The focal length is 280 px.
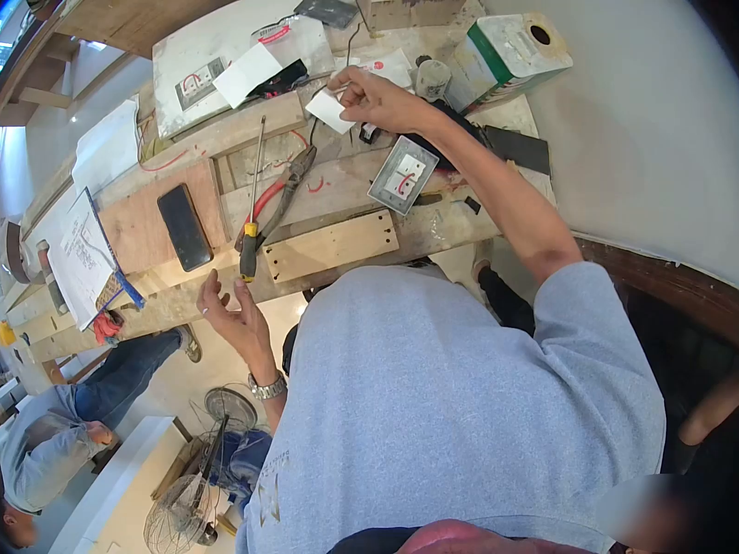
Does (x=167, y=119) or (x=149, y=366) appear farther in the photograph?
(x=149, y=366)

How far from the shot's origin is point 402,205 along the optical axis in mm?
486

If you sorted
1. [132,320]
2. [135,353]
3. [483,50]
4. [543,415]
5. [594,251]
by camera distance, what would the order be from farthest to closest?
[135,353] > [132,320] > [594,251] > [483,50] > [543,415]

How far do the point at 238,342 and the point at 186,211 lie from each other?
27.9 cm

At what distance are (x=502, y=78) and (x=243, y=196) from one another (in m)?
0.47

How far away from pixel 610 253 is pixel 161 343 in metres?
1.97

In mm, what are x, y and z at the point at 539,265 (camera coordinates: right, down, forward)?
(230, -15, 333)

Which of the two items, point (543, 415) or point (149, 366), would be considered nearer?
point (543, 415)

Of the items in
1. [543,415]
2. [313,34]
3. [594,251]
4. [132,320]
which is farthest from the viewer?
[132,320]

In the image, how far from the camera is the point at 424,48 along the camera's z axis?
45.3 centimetres

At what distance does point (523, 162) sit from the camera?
0.48m

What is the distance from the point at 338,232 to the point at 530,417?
0.45m

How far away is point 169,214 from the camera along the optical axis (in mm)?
452

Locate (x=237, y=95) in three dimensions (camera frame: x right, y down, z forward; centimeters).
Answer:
(-23.4, -33.2, 39.8)

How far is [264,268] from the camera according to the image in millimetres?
549

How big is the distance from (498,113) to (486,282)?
1151 millimetres

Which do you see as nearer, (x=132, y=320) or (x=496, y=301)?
(x=132, y=320)

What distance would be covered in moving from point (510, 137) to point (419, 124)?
307mm

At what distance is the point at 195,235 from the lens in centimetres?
46.4

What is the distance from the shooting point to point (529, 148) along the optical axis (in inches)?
19.15

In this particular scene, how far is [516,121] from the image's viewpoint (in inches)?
19.50

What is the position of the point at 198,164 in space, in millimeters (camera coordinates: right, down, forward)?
(-315, -212, 428)

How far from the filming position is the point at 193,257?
1.549 feet
